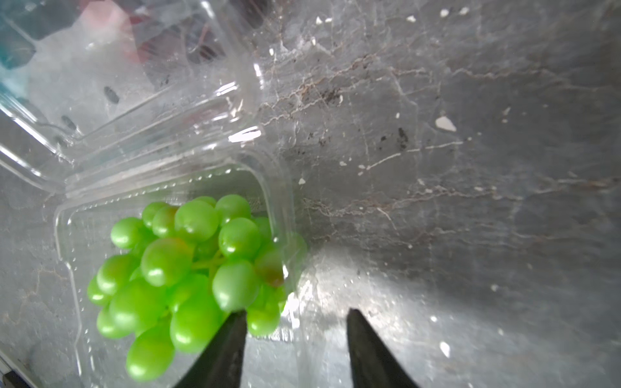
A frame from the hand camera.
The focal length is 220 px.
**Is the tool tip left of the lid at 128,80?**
No.

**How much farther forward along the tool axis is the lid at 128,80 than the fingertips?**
14.4 centimeters.

